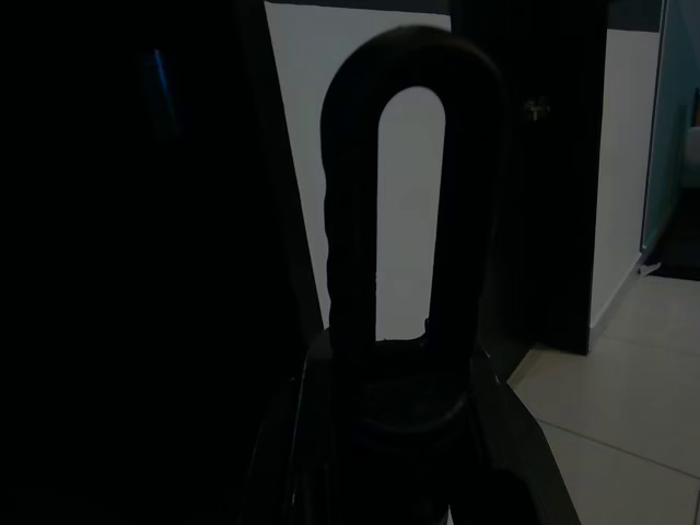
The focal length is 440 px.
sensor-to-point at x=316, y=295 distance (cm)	48.9
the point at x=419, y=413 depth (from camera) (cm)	6.8
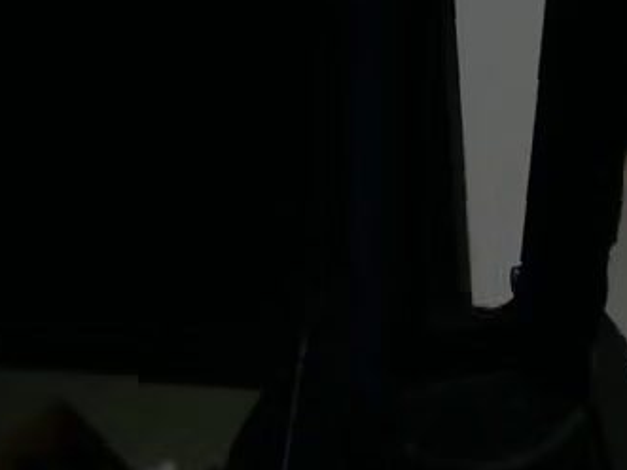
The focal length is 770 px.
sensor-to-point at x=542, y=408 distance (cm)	7.1
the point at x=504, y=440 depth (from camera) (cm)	6.8
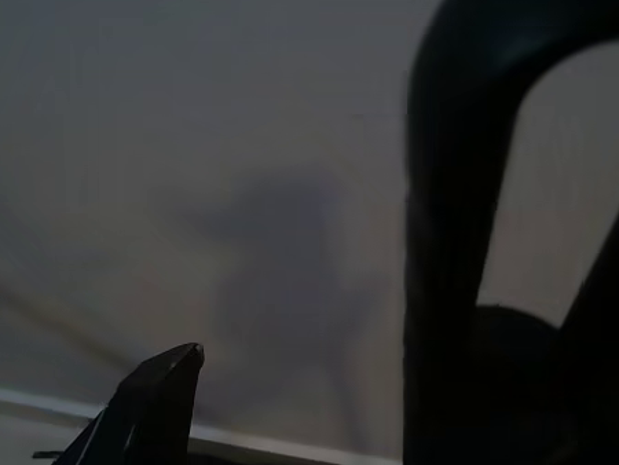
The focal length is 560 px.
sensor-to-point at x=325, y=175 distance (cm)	25.1
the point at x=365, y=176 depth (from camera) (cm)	24.6
